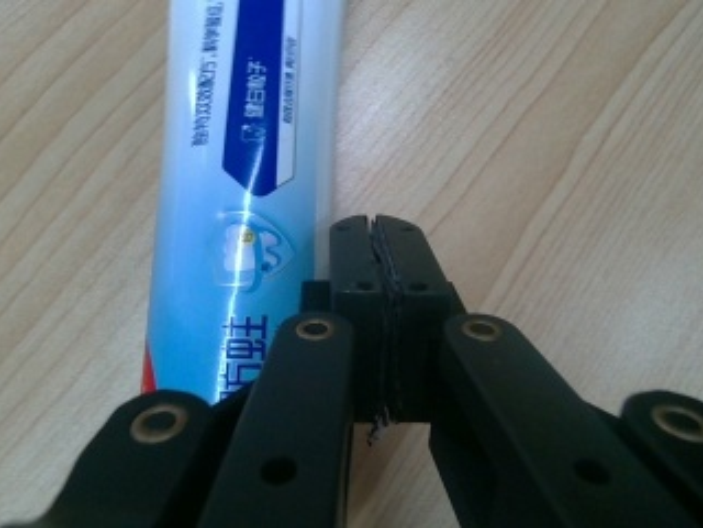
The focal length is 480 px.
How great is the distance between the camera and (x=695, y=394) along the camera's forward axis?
0.416 ft

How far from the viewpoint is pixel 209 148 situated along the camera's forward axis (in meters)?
0.105

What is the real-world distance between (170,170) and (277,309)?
0.042m

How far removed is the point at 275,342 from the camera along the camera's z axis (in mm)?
73

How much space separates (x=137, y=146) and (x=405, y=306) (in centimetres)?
9.2

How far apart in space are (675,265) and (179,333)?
0.133m

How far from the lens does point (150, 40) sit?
0.138m

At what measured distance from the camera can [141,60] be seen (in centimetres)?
13.6

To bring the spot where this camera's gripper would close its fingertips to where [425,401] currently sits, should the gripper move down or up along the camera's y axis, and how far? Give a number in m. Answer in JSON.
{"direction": "down", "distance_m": 0.029}

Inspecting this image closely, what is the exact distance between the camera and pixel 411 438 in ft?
0.387

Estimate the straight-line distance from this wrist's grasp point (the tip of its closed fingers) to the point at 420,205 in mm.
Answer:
32

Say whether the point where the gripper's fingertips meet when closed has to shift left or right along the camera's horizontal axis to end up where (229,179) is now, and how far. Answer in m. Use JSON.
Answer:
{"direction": "left", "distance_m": 0.029}

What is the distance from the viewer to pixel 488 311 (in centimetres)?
12.7

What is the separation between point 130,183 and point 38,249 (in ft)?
0.094

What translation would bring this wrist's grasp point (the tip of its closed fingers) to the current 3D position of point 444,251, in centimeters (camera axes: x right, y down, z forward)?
(2.3, 0.1, 2.2)

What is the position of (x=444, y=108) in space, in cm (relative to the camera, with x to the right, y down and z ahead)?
(2.7, -4.5, 14.0)

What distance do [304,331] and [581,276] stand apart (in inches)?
3.50

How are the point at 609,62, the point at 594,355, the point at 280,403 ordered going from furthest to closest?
the point at 609,62 → the point at 594,355 → the point at 280,403

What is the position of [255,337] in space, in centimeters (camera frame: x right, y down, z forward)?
(-2.0, 1.5, 9.8)

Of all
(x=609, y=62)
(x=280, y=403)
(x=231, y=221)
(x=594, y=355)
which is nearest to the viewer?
(x=280, y=403)

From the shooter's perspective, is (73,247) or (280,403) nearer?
(280,403)

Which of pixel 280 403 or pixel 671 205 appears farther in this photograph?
pixel 671 205

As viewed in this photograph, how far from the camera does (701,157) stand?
14.4 centimetres

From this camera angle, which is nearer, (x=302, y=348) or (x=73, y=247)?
(x=302, y=348)

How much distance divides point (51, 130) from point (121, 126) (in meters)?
0.019

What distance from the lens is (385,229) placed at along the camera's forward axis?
0.104m

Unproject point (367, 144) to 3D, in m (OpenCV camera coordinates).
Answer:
(0.005, -0.034, 0.136)
